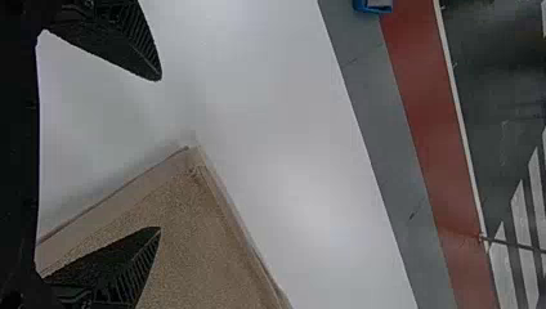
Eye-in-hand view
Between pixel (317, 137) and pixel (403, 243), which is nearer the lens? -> pixel (317, 137)
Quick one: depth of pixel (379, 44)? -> 1.82 metres
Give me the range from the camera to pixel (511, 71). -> 3.57 metres
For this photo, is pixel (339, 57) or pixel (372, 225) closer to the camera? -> pixel (372, 225)
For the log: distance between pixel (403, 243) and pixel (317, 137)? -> 1.98 metres
